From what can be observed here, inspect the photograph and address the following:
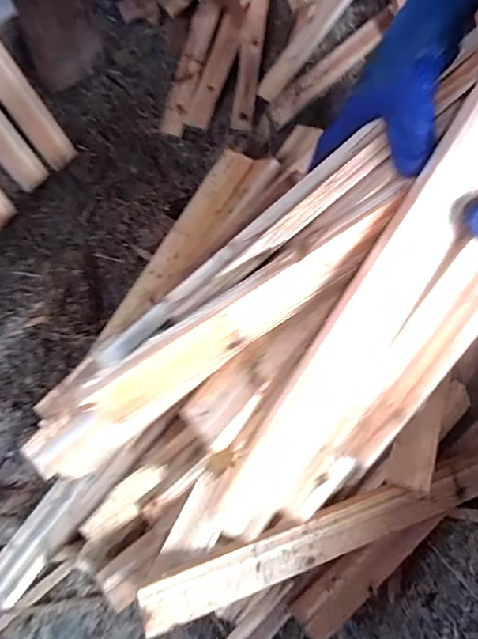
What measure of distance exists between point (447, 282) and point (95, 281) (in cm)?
56.2

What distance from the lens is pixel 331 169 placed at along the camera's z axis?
1.280 feet

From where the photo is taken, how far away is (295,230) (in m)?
0.383

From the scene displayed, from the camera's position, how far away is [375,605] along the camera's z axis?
684 millimetres

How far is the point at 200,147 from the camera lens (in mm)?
847

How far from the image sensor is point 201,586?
55.3 cm

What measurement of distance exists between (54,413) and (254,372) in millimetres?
321

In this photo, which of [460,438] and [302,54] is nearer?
[460,438]

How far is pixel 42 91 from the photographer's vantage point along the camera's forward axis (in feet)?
2.674

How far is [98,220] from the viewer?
79.6 centimetres

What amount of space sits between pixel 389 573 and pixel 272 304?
44.7 cm

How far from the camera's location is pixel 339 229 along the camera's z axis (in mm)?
365

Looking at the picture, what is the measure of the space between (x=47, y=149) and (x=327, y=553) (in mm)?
739

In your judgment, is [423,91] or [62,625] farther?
[62,625]

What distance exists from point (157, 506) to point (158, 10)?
864 millimetres

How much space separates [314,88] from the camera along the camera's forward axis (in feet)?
2.845

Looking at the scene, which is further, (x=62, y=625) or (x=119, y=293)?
(x=119, y=293)

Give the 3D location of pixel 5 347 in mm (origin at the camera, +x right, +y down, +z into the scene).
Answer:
(-366, 37, 743)

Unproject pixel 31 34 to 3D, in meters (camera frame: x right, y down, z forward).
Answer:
(-0.343, -0.474, 0.732)

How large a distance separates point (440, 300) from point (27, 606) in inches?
25.14

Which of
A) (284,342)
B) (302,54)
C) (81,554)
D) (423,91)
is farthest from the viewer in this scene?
(302,54)

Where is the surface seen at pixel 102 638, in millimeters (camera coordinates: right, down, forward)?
(-177, 402, 657)

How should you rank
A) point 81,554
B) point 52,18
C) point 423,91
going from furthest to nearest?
point 52,18 → point 81,554 → point 423,91
